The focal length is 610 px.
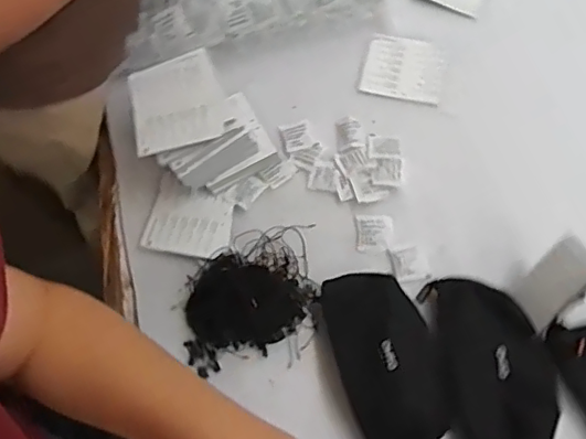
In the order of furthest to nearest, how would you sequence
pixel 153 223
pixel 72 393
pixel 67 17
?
pixel 153 223 → pixel 67 17 → pixel 72 393

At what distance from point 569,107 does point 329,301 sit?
0.44 meters

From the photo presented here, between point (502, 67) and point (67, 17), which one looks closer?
point (67, 17)

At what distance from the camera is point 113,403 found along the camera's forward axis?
403 mm

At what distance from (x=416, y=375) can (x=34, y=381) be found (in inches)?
14.31

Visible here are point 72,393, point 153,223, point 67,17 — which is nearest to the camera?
point 72,393

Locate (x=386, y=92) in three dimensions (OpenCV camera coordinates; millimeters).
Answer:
(117, -159, 751)

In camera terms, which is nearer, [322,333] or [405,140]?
[322,333]

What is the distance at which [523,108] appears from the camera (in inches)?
31.43

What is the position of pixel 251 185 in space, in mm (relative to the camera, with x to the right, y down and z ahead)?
(-48, -40, 715)

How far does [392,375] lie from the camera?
627mm

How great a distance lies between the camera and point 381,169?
0.70 meters

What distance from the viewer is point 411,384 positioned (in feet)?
2.03

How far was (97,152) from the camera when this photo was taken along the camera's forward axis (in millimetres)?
778

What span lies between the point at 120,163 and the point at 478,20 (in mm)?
491

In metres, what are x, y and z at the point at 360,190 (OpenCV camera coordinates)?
(0.077, -0.034, 0.698)

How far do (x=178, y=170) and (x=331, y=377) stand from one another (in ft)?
0.89

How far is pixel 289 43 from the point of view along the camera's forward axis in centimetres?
76.8

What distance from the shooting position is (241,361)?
0.65m

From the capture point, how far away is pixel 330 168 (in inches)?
28.35

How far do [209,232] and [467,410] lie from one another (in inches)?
12.98

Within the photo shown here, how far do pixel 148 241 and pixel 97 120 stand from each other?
6.52 inches

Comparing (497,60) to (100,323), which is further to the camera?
(497,60)
